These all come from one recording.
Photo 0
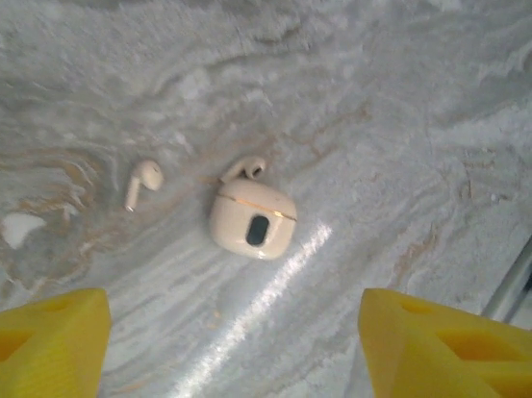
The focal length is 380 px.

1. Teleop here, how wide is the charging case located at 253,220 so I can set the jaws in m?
0.052
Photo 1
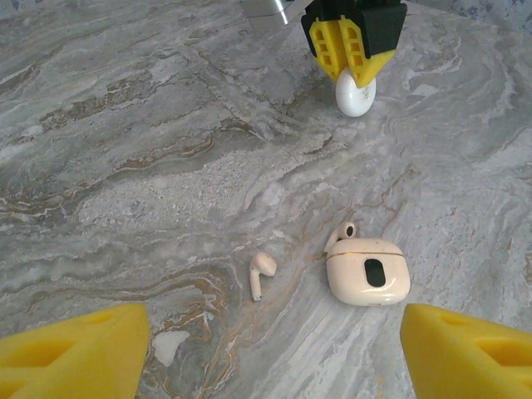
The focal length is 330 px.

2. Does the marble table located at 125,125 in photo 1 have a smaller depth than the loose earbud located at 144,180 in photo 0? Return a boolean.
false
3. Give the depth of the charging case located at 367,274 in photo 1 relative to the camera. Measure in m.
0.206
